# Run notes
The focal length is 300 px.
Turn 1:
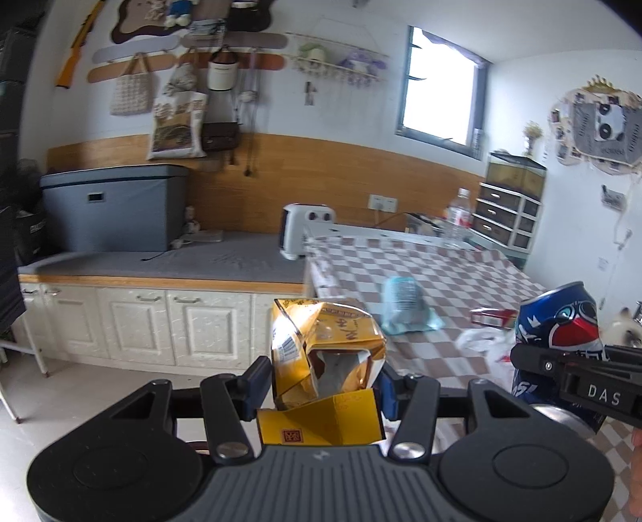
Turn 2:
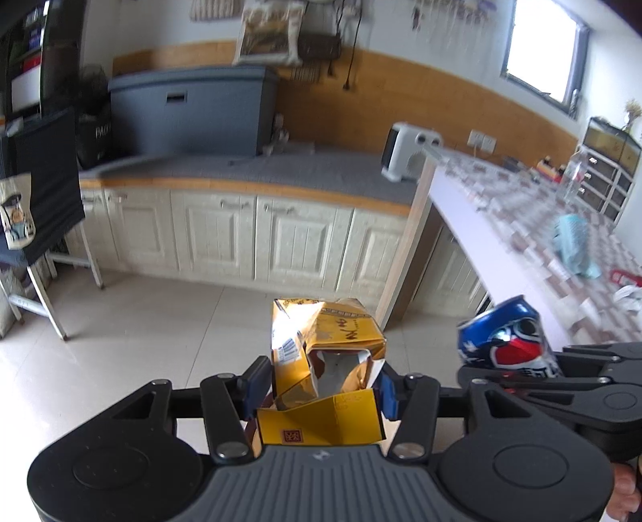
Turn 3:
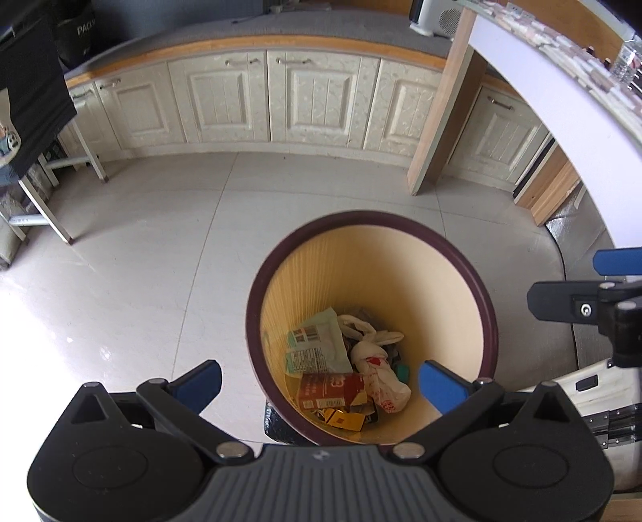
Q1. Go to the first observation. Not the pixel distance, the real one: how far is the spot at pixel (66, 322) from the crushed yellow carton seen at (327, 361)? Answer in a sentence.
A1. A string stretched from the spot at pixel (66, 322) to the crushed yellow carton seen at (327, 361) would measure 1.54 meters.

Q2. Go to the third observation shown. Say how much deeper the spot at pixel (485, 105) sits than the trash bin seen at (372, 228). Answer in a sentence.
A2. Along the optical axis, the spot at pixel (485, 105) is offset behind the trash bin seen at (372, 228) by 0.44 meters.

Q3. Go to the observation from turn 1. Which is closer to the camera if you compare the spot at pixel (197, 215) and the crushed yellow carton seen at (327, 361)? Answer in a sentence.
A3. For the spot at pixel (197, 215) versus the crushed yellow carton seen at (327, 361), closer to the camera is the crushed yellow carton seen at (327, 361).

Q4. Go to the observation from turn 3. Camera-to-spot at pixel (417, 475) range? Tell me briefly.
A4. The spot at pixel (417, 475) sits 0.05 meters from the camera.

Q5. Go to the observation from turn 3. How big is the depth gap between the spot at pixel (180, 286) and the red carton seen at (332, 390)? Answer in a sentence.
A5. The difference in camera distance, the spot at pixel (180, 286) minus the red carton seen at (332, 390), is 0.46 meters.

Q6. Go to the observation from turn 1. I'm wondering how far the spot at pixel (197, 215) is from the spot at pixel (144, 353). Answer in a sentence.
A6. The distance separating the spot at pixel (144, 353) and the spot at pixel (197, 215) is roughly 0.79 meters.

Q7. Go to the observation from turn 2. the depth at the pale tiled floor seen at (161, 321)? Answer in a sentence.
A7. From where the picture was taken, the pale tiled floor seen at (161, 321) is about 1.10 meters away.

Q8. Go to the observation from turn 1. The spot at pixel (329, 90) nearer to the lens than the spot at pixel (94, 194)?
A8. No.

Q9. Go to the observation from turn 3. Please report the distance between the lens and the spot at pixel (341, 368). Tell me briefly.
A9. The spot at pixel (341, 368) sits 0.42 meters from the camera.

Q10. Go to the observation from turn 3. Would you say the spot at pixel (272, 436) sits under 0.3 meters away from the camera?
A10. No.

